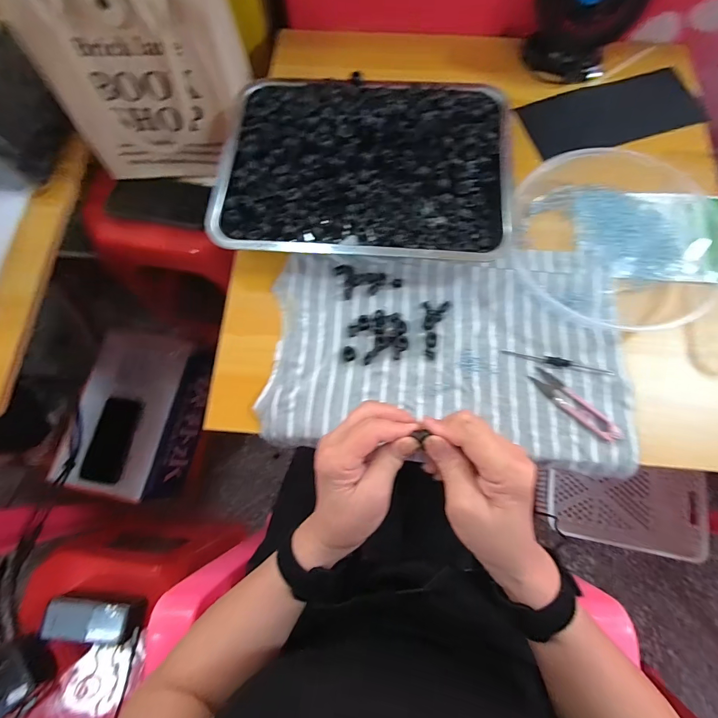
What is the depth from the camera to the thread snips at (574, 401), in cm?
39.5
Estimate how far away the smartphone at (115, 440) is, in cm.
76.1
